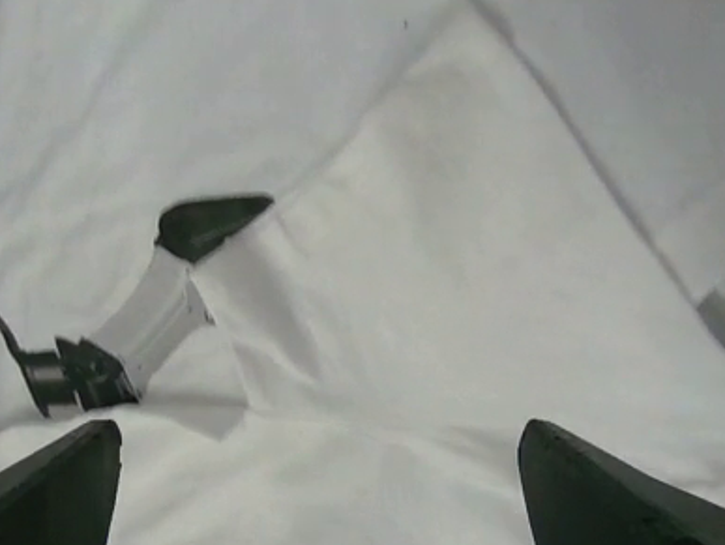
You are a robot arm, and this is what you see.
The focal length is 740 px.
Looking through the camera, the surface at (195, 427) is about 39.9 centimeters away.
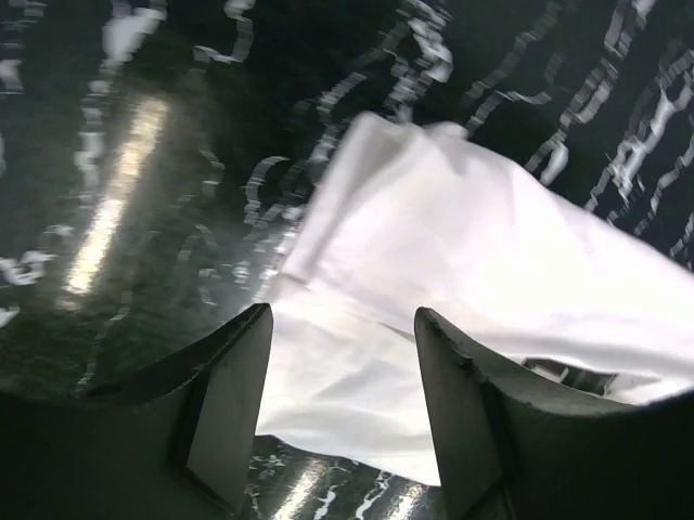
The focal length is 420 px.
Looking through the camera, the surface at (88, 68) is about 18.6 centimeters away.
